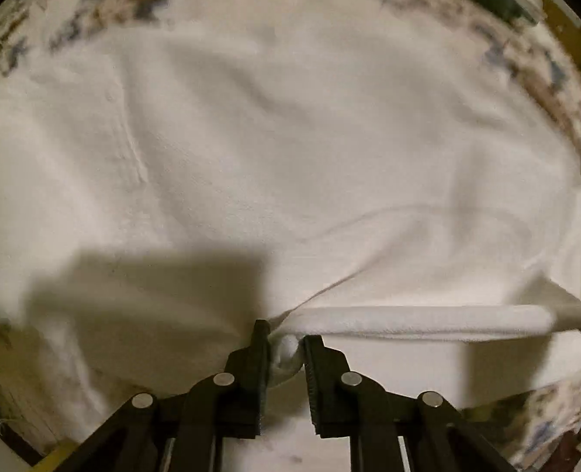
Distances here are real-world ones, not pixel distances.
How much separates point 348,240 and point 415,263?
39mm

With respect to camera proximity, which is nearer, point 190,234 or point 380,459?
point 380,459

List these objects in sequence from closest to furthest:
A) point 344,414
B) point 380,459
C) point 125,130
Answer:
point 380,459 → point 344,414 → point 125,130

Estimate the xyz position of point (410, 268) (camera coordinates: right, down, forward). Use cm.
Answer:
(6.1, 1.5, 12.3)

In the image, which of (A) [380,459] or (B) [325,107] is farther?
(B) [325,107]

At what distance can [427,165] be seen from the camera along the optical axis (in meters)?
0.11

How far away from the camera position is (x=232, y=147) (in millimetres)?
105

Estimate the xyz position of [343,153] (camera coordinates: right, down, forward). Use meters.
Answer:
(0.023, -0.036, 0.108)

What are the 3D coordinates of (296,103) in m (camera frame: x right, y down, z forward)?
(0.003, -0.055, 0.101)

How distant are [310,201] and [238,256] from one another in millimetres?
40

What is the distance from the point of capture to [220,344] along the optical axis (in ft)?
0.38

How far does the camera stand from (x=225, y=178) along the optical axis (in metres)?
0.11

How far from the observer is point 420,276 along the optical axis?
0.409 ft

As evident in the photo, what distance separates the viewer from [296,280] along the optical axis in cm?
11.9

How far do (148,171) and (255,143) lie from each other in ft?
0.16

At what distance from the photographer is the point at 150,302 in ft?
0.37

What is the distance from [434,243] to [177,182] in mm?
126

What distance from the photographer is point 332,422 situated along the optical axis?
58mm

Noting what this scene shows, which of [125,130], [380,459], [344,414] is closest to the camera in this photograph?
[380,459]

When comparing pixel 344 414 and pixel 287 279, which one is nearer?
pixel 344 414

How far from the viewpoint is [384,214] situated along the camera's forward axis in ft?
0.38

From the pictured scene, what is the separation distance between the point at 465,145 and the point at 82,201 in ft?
0.66

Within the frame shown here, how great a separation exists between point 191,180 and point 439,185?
118 millimetres
